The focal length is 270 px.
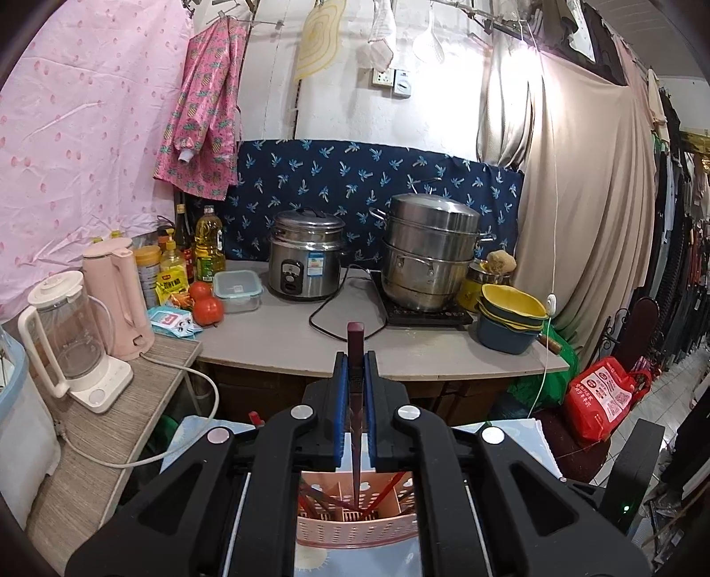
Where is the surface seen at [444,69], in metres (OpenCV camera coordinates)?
(0.398, -0.970, 0.877)

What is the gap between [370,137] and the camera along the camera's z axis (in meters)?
1.005

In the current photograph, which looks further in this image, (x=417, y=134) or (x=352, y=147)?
(x=417, y=134)

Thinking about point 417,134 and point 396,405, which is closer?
point 396,405

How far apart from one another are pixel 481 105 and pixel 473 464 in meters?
1.357

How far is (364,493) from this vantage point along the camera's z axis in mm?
276

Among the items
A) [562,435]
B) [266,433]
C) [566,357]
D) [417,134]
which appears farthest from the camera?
[417,134]

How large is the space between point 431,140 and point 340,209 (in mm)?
505

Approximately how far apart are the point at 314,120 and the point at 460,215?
2.385ft

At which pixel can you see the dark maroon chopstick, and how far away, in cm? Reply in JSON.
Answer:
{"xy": [355, 400], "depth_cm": 11.6}

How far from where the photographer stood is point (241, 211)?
101.3 cm

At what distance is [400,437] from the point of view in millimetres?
72

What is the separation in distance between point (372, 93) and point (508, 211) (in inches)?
29.25

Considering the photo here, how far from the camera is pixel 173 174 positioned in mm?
709

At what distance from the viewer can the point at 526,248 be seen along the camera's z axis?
0.933m

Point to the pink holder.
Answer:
(355, 533)

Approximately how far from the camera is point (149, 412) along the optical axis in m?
0.337

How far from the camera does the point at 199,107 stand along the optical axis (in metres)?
0.638

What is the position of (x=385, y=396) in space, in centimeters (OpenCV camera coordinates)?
(1.0, 3.7, 8.8)
